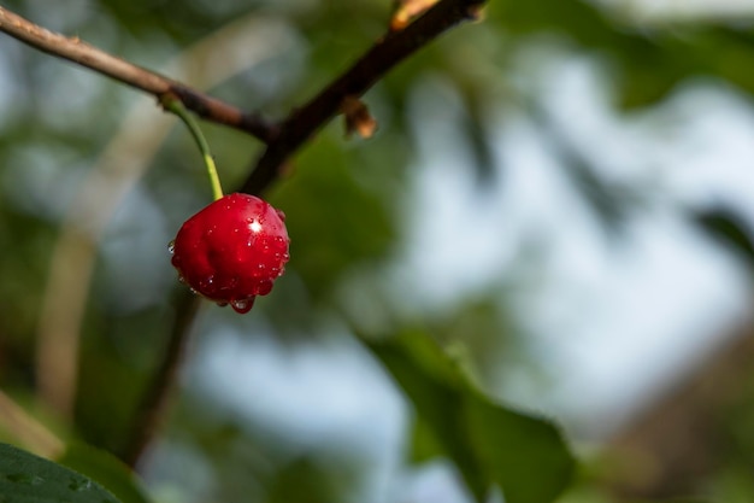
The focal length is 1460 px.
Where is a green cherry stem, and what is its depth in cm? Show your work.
Pixel: (199, 140)
Opposite edges: (170, 94), (222, 197)
Apparent size = sqrt((222 - 170)**2 + (197 - 94)**2) = 115 px
Real size ~ 1.9 cm
Depth = focal length * real size / apparent size = 1460 * 1.9 / 115 = 24.1 cm
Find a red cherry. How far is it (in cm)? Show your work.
Pixel: (233, 250)
Opposite edges: (183, 281), (284, 217)
Apparent size = sqrt((284 - 183)**2 + (281 - 217)**2) = 120 px
Real size ~ 2.0 cm
Depth = focal length * real size / apparent size = 1460 * 2.0 / 120 = 24.3 cm
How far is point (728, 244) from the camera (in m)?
0.350
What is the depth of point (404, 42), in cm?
24.2
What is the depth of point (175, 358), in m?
0.313
